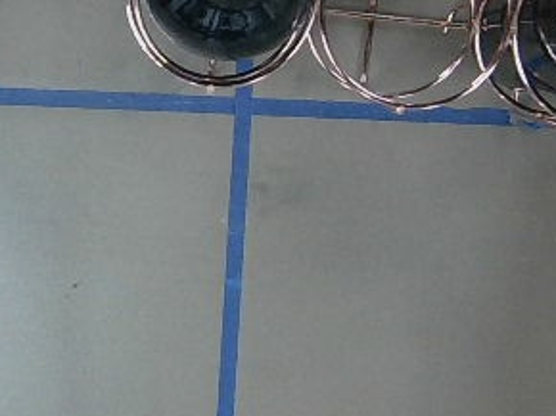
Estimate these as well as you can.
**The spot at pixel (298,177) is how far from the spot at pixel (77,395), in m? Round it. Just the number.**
0.18

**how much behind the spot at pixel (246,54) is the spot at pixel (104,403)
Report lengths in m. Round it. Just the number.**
0.19

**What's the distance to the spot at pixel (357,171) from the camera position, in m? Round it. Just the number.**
0.52

